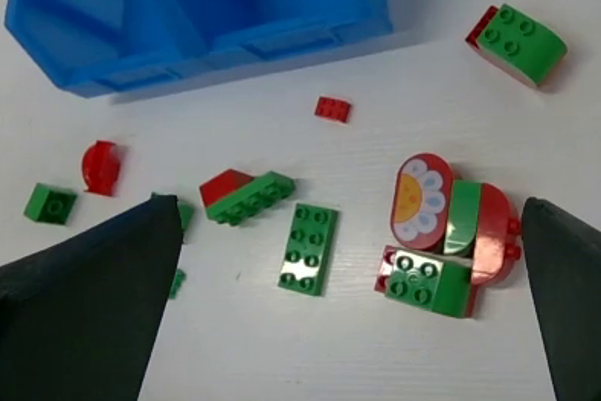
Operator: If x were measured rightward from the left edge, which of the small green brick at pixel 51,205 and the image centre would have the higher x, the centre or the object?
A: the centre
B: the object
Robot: A
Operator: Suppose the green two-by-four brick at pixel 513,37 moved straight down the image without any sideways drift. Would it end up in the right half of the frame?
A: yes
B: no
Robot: A
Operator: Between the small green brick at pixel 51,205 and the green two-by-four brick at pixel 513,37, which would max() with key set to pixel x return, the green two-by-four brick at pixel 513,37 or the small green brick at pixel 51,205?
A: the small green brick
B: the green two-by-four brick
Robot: B
